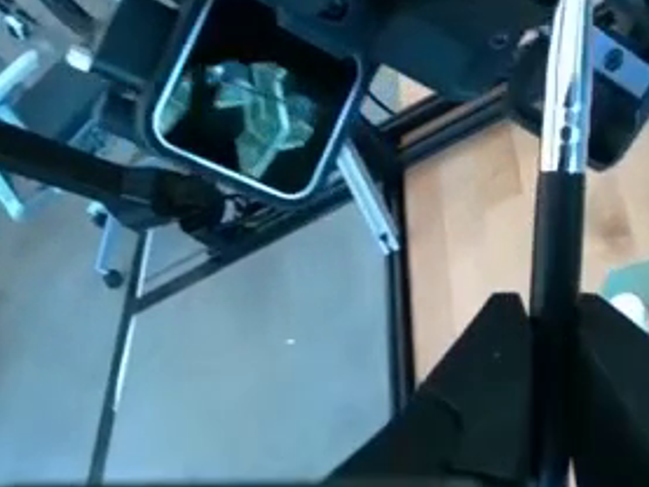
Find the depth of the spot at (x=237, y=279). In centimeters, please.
245.2 cm
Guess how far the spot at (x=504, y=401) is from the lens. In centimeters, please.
7.2 cm
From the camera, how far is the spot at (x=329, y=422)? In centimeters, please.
190.5 cm
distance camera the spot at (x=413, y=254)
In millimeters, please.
798 mm
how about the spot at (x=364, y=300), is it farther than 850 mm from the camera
yep
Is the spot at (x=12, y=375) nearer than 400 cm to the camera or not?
yep
